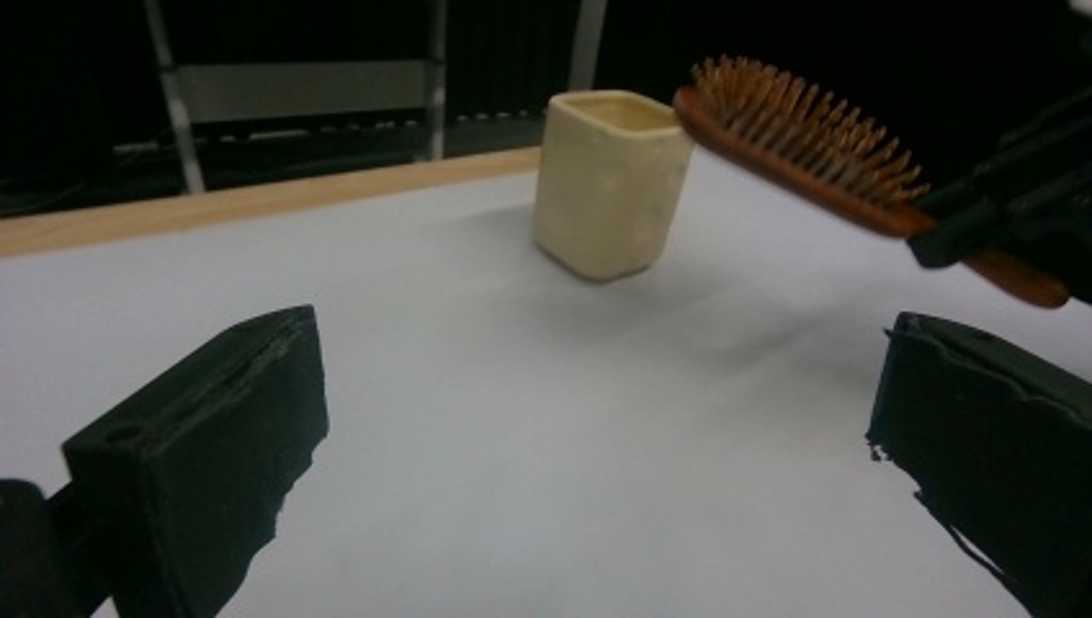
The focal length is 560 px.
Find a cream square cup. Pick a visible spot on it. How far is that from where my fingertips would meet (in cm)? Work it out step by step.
Where the fingertips would meet: at (593, 346), depth: about 11.4 cm
Cream square cup: at (616, 140), depth: about 33.8 cm
Forward = object depth - fingertip depth = 33.8 - 11.4 = 22.4 cm
Right of the fingertips: about 3.3 cm
Down from the fingertips: about -11.0 cm
Distance = sqrt(forward^2 + right^2 + down^2) = sqrt(22.4^2 + 3.3^2 + (-11.0)^2) = 25.2 cm
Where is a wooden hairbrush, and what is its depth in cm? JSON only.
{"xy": [755, 114], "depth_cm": 27.5}
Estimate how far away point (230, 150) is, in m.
1.953
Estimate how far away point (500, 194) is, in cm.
50.6
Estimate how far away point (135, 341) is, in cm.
29.3
